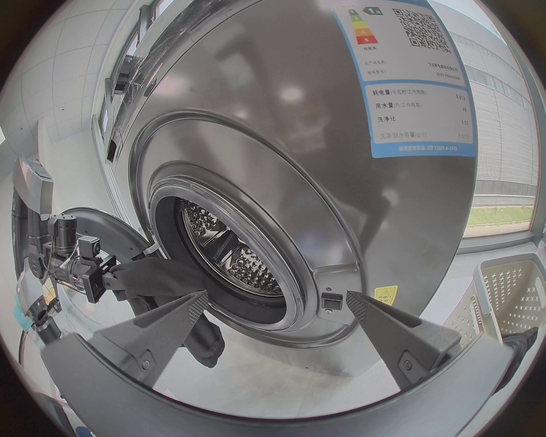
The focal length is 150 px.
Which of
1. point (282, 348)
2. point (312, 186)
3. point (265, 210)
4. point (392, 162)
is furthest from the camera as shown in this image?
point (282, 348)

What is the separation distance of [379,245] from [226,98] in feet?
0.45

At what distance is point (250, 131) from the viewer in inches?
3.31

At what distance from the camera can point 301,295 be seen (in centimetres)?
15.0

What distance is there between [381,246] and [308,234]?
52mm

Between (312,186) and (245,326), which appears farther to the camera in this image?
(245,326)

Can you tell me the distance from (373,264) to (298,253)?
6.0cm

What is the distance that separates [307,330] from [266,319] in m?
0.10

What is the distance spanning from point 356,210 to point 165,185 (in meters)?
0.20

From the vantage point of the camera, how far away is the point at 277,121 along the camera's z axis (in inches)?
2.93

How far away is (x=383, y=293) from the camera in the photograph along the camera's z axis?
0.10 m

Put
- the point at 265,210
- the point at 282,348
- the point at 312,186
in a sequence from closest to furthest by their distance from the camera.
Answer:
the point at 312,186
the point at 265,210
the point at 282,348

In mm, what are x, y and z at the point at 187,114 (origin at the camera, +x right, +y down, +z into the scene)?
(-68, -83, 94)

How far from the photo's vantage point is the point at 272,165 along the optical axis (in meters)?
0.09

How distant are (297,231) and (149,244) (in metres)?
0.37

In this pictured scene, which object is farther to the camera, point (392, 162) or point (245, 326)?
point (245, 326)

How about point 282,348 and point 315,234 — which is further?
point 282,348

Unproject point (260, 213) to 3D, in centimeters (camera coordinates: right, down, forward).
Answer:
(-1.0, -0.3, 12.0)

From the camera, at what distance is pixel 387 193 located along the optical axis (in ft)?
0.22

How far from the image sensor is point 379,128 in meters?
0.06

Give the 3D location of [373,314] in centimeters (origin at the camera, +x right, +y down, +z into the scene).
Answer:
(5.6, 5.5, 6.4)

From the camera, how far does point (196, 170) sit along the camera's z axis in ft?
0.41

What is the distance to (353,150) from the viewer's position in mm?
66
